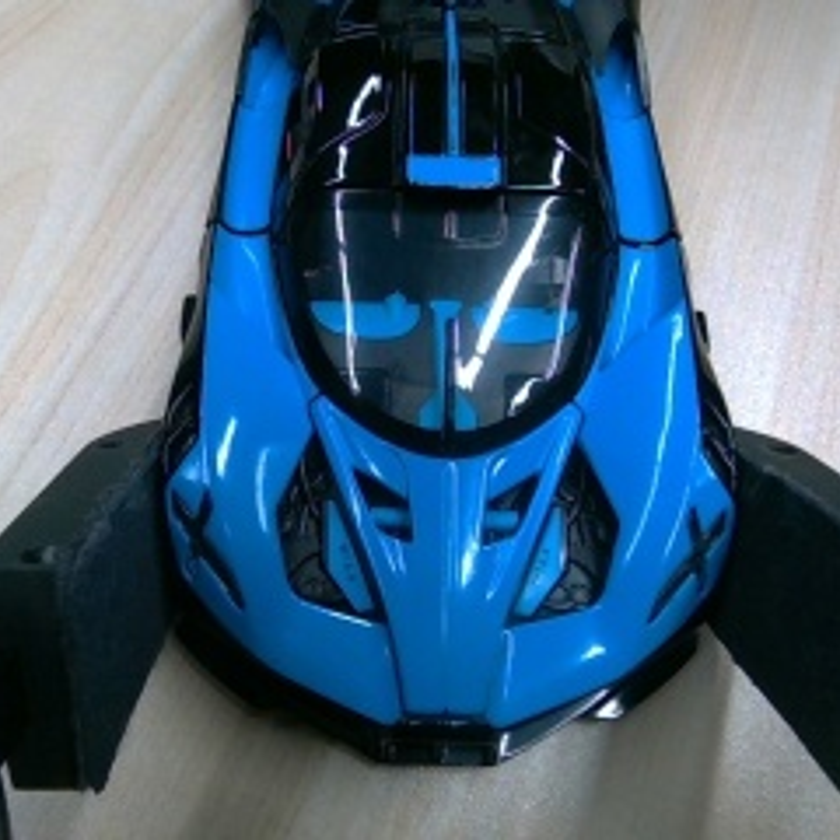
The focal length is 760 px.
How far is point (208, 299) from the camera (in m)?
0.088
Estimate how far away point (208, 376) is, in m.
0.083
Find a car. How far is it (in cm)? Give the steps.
Position in the image: (446, 435)
Edges: (176, 381), (715, 381)
Apparent size = 715 − 176 = 539 px
Physical size ≈ 6.0 cm
Distance = focal length × physical size / apparent size = 760 × 6.0 / 539 = 8.5 cm
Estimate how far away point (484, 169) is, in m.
0.089
